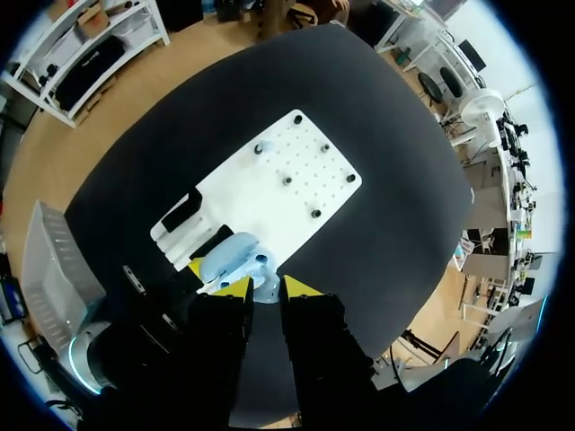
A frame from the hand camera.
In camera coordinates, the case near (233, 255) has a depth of 12.1 cm.
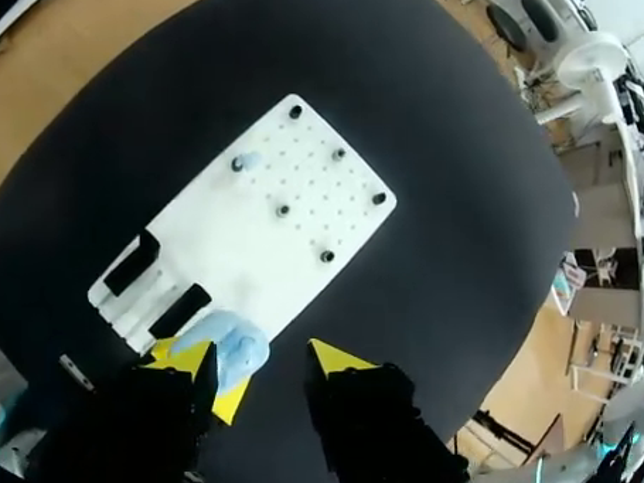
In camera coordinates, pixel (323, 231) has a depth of 29.2 cm.
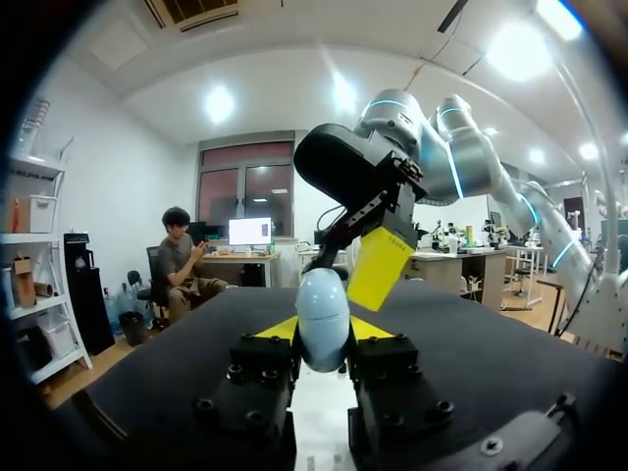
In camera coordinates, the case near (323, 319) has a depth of 9.2 cm.
